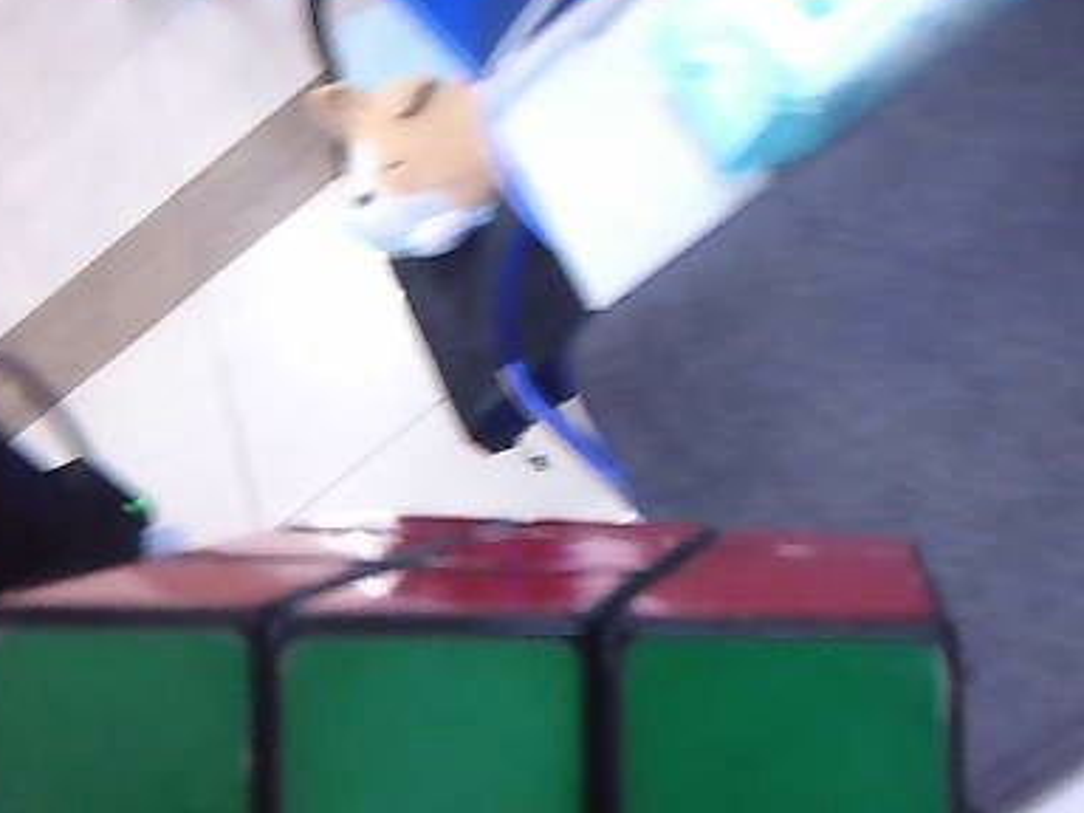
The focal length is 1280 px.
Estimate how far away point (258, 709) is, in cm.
7.3
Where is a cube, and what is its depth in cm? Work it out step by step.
Location: (783, 673)
Edges: (619, 765), (954, 758)
Size in the image = √((954 − 619)² + (765 − 758)²) = 335 px
Actual size ≈ 1.8 cm
Distance from the camera = focal length × actual size ÷ size in the image = 1280 × 1.8 ÷ 335 = 6.9 cm
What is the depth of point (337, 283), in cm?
221.3
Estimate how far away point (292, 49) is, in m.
2.66
